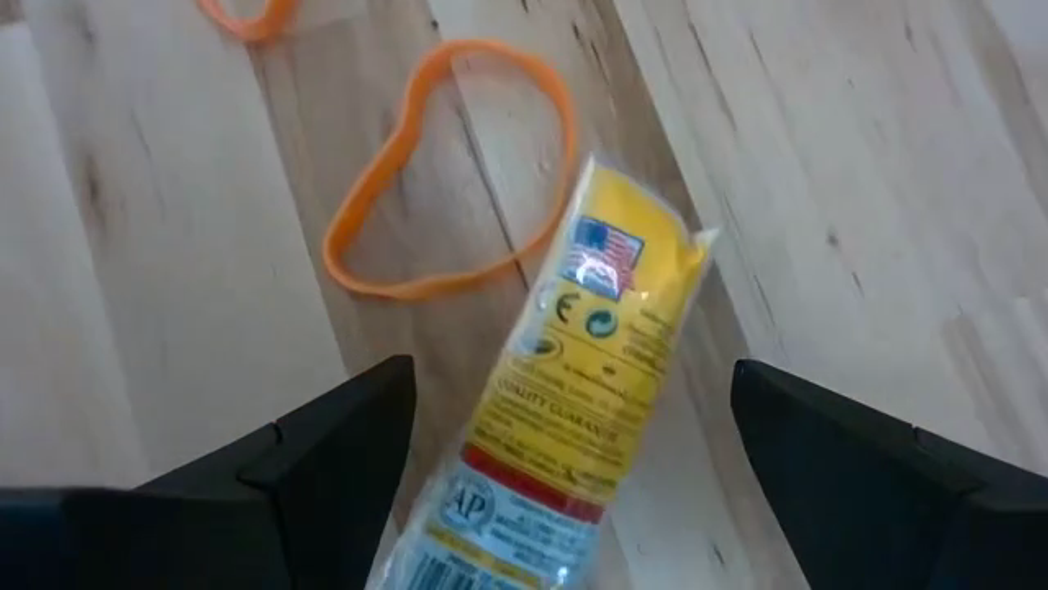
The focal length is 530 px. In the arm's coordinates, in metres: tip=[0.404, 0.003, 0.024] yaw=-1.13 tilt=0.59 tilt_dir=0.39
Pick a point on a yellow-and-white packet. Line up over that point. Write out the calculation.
Yellow-and-white packet: at (564, 385)
Spot straight below the gripper: (576, 391)
Offset right in the picture ≈ -0.004 m
Offset up in the picture ≈ -0.001 m
Picture right, in the arm's axes = (cos(yaw), sin(yaw)) = (cos(-1.13), sin(-1.13)) = (0.427, -0.904)
Picture up, in the arm's axes = (-sin(yaw), cos(yaw)) = (0.904, 0.427)
Move = offset right × picture right + offset up × picture up = -0.004 × (0.427, -0.904) + (-0.001) × (0.904, 0.427) = (-0.003, 0.003) m
Goal = tip + move = (0.404, 0.003) + (-0.003, 0.003) = (0.401, 0.006) m
Distance to move = √((-0.003)² + 0.003²) = 0.004 m
Lined up before the move (within 0.02 m)? 0.004 < 0.02, so yes
